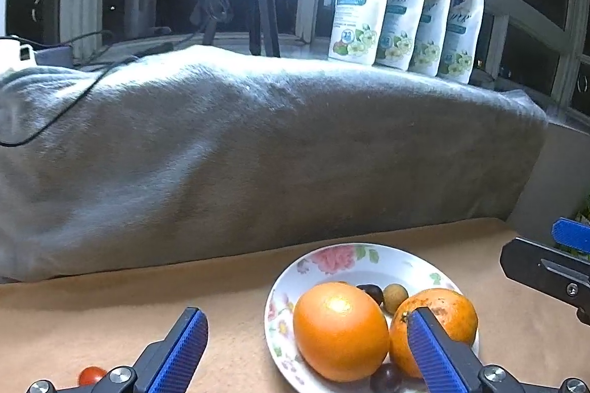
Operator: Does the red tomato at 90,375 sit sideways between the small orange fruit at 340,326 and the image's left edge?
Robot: Yes.
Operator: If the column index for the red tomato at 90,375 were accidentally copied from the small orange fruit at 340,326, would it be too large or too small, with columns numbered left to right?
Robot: Too large.
